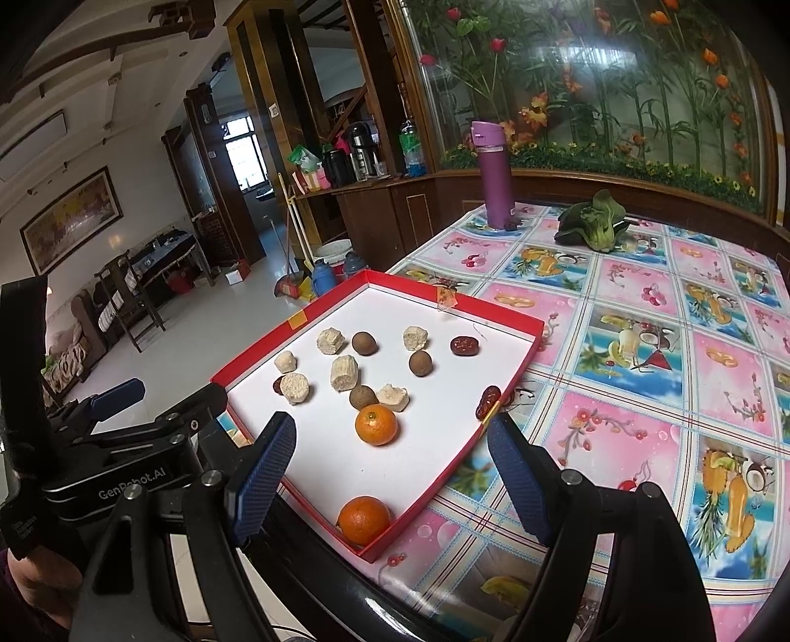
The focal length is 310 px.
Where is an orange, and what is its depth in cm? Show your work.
Location: (376, 424)
Edges: (369, 405), (382, 444)
Span in the image = √((382 − 369)² + (444 − 405)²) = 41 px
Real span ≈ 3.1 cm
Depth = focal length × real span / span in the image = 310 × 3.1 / 41 = 23.4 cm
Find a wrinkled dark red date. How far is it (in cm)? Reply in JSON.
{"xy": [492, 393], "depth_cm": 23.3}
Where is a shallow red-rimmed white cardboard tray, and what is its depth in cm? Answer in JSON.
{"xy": [333, 466], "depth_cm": 22.2}
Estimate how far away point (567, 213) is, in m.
0.394
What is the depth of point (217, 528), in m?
0.054
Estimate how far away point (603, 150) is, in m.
0.882
